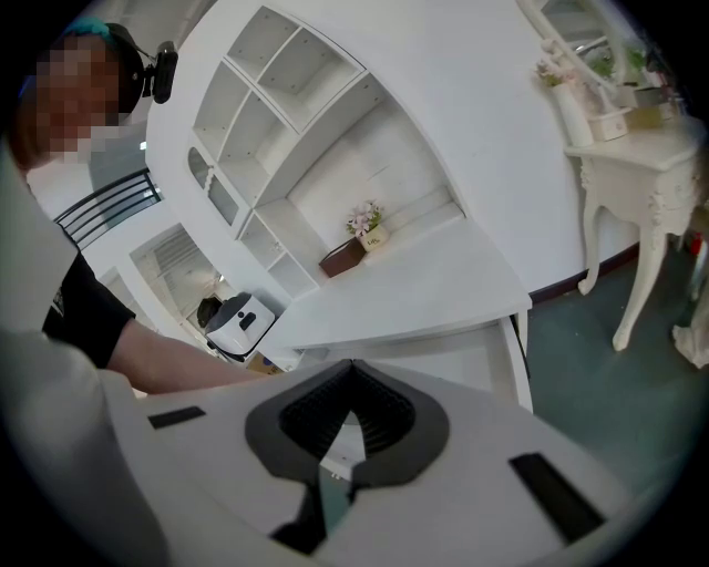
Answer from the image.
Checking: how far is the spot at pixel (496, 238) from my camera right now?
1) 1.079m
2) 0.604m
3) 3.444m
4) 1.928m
2) 0.604m
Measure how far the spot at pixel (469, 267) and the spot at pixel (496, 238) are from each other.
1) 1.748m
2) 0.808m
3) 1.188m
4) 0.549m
4) 0.549m
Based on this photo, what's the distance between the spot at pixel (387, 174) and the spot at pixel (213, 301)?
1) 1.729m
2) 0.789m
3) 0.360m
1) 1.729m
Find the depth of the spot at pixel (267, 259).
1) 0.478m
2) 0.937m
2) 0.937m
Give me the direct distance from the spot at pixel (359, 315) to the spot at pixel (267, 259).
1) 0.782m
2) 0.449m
1) 0.782m
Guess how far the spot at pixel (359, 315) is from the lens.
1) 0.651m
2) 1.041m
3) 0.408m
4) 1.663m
3) 0.408m
